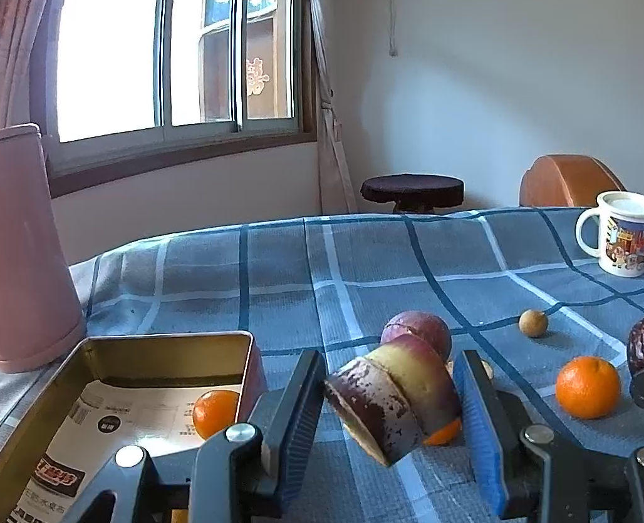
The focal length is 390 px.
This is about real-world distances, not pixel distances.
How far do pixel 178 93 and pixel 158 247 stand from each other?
1.332 meters

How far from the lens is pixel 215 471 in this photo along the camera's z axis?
6.8 centimetres

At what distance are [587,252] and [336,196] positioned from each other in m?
2.193

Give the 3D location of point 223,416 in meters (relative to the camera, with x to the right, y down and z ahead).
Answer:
(-0.060, 0.089, 0.208)

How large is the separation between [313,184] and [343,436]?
2.365 m

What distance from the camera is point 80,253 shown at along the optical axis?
1049 millimetres

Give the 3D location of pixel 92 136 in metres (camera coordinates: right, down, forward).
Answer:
(-0.796, -0.410, 1.092)

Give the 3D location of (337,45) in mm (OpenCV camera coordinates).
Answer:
(63, -1555, 2480)

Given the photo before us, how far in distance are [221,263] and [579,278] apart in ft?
1.423

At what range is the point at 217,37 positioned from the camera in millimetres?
1641

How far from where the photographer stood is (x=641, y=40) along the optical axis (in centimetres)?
156.9

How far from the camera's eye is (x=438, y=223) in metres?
0.483

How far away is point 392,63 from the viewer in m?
2.385

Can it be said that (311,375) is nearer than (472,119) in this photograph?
Yes

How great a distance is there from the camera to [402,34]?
2.281 m

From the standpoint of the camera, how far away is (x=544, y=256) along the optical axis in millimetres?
448

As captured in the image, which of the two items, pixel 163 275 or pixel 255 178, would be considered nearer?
pixel 163 275

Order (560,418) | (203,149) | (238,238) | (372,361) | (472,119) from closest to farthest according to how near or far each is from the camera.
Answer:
(372,361)
(560,418)
(238,238)
(203,149)
(472,119)

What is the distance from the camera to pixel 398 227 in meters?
0.477

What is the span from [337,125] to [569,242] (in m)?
2.201

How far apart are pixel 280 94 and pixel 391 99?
0.775m

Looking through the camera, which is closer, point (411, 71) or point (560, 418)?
point (560, 418)

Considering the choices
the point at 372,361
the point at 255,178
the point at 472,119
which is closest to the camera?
the point at 372,361
